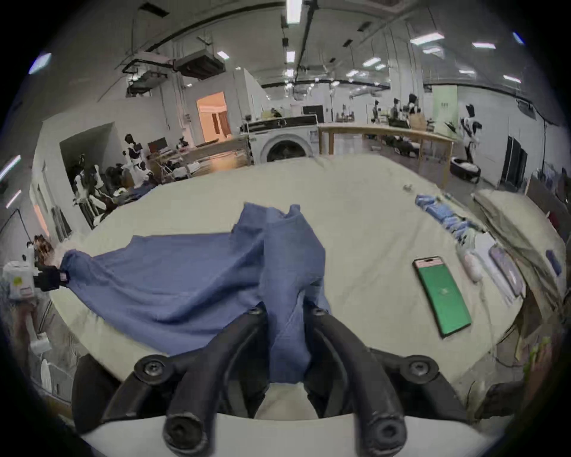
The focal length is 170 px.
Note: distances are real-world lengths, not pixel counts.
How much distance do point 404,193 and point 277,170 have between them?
587 millimetres

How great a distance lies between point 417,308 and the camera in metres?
0.196

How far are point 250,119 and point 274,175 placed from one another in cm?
233.7

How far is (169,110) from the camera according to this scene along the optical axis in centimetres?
395.2

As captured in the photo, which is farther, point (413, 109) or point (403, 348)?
point (413, 109)

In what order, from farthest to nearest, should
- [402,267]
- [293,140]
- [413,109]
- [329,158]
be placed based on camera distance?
[413,109], [293,140], [329,158], [402,267]

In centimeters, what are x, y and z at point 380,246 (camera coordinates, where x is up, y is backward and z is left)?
(-3.7, -32.0, -20.0)

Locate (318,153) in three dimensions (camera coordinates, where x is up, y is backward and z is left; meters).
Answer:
(0.660, -1.370, -0.290)

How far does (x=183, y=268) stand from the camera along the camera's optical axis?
1.011ft

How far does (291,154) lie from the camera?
1.415 m

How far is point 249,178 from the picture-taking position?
780 mm

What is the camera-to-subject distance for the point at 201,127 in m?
5.090

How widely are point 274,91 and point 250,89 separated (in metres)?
1.547

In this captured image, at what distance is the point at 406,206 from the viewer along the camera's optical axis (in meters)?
0.433

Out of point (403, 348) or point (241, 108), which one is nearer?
point (403, 348)

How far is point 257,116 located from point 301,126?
5974mm

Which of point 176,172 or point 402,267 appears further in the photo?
point 176,172

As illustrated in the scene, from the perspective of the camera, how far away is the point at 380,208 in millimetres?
435

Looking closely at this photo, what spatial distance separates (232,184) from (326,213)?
50.1cm

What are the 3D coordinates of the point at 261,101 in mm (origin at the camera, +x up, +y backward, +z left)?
(5520, -5963, 1030)

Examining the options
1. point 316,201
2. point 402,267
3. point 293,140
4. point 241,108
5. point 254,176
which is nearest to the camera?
point 402,267

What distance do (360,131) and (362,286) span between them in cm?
141.1

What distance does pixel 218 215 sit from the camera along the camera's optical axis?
0.509 meters
